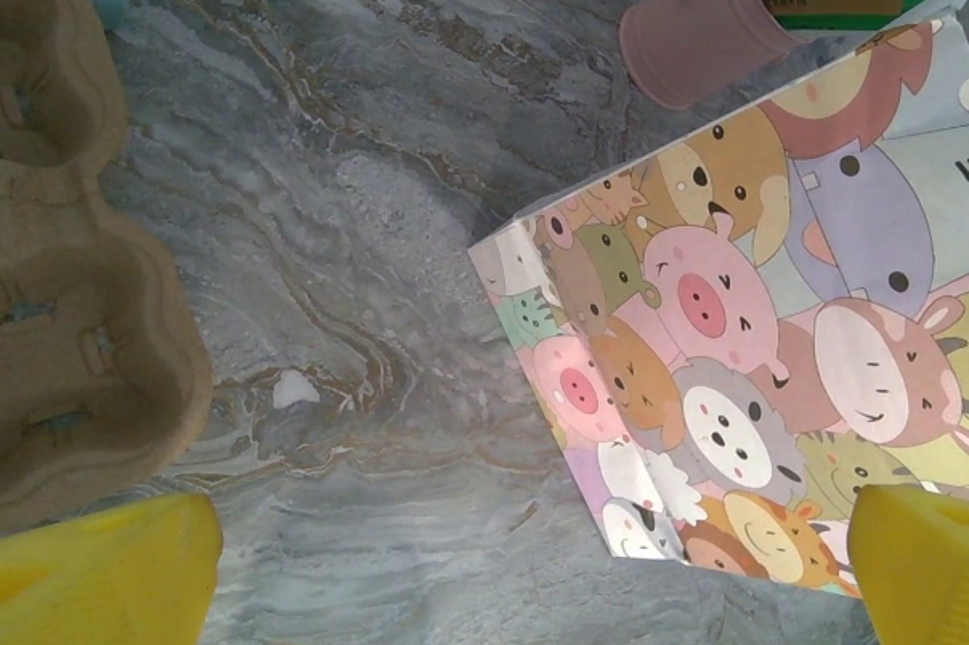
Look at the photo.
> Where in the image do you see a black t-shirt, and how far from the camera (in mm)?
I can't find the black t-shirt in this picture.
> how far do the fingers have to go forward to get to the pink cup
about 397mm
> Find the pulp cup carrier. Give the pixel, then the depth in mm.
64,257, 234mm
